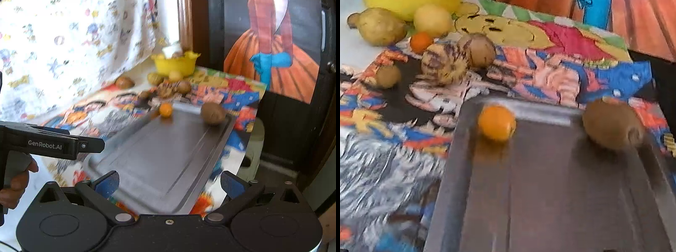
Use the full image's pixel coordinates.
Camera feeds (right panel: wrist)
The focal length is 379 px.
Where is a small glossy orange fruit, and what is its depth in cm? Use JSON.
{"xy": [497, 123], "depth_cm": 33.9}
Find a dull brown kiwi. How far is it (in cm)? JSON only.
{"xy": [614, 124], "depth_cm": 33.3}
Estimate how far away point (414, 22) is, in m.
0.52
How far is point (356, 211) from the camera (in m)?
0.26
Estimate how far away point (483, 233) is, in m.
0.26
